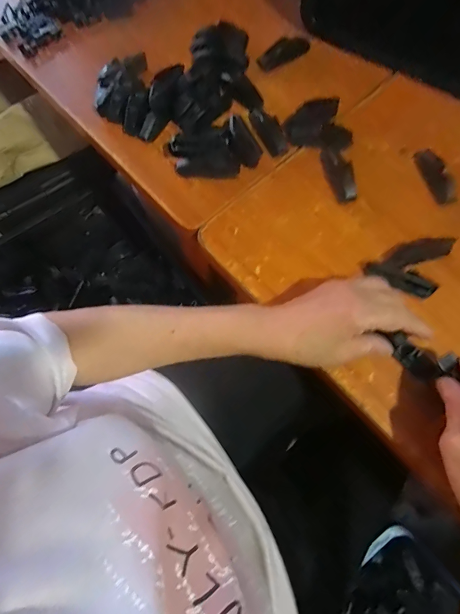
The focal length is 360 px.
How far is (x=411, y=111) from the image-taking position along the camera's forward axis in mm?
457

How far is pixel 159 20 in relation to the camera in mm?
533

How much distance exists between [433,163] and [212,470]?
1.399 ft

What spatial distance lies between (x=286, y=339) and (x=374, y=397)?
111mm

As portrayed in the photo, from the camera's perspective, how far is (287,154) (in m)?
0.429

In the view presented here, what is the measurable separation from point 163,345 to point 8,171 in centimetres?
67.6

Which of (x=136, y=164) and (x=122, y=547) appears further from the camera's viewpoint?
(x=136, y=164)

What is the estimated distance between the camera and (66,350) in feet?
1.021

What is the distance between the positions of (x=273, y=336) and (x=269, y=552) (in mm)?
228

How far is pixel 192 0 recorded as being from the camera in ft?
1.799

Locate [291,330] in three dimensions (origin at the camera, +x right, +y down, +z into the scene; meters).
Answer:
(0.054, 0.021, 0.314)

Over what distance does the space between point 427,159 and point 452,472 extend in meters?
0.340

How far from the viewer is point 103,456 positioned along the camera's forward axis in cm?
24.7

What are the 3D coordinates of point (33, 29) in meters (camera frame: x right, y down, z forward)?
(-0.276, -0.390, 0.501)

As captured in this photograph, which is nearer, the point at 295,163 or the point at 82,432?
the point at 82,432

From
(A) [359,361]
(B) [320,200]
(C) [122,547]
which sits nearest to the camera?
(C) [122,547]

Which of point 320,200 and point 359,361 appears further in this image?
point 320,200

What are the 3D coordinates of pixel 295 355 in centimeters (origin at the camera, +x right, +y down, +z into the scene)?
(5.8, 4.3, 31.7)

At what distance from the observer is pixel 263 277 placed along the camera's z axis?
383 millimetres

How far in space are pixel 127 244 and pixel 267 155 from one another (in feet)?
1.400

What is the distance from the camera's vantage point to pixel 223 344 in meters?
0.325

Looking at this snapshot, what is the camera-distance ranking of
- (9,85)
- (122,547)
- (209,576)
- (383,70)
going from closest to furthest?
(122,547) → (209,576) → (383,70) → (9,85)

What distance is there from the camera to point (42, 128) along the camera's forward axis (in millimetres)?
749
